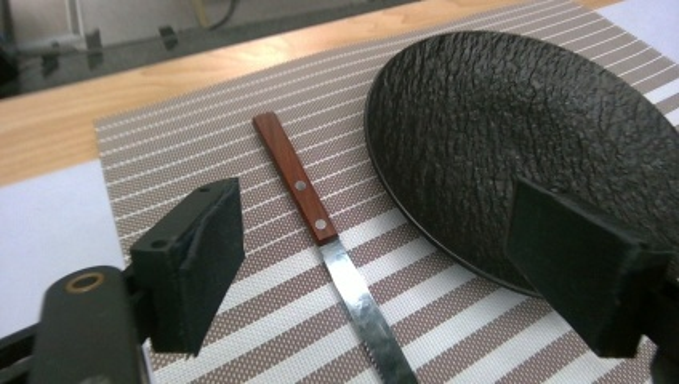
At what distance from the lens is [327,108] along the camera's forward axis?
0.813 ft

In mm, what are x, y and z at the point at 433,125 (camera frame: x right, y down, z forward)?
(62, -44, 231)

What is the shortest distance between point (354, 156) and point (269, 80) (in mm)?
92

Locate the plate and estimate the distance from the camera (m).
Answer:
(511, 136), 0.235 m

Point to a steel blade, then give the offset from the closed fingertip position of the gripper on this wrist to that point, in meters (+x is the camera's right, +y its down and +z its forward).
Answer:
(364, 308), offset (0.003, 0.057, 0.065)

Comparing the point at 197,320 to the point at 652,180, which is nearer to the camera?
the point at 197,320

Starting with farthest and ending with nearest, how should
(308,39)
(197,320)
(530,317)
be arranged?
(308,39)
(530,317)
(197,320)

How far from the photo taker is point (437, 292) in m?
0.185

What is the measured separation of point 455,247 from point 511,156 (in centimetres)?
8.9

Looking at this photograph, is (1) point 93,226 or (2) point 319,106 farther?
(2) point 319,106

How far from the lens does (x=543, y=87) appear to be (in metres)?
0.254

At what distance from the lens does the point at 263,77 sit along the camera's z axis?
0.857 ft

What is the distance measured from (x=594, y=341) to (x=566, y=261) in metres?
0.017

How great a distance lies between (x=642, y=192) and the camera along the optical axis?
212mm

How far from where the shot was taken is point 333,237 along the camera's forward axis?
19.1cm

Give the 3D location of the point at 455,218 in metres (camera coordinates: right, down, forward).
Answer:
(0.064, 0.014, 0.192)

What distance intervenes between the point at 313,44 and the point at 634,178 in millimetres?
262

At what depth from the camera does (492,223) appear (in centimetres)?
19.6

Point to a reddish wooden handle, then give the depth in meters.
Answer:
(293, 176), 0.204 meters

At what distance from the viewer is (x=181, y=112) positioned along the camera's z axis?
237 mm
